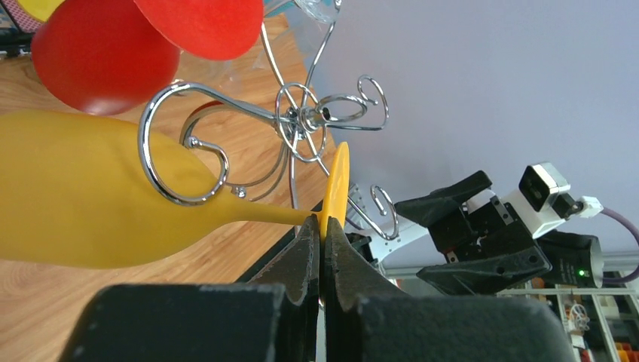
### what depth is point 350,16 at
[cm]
around 78.6 centimeters

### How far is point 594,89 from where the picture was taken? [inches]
around 24.7 inches

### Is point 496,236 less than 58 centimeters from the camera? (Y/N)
Y

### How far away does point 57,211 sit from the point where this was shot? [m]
around 0.134 meters

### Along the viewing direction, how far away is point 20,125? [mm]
around 142 millimeters

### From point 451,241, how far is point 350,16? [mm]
around 618 millimeters

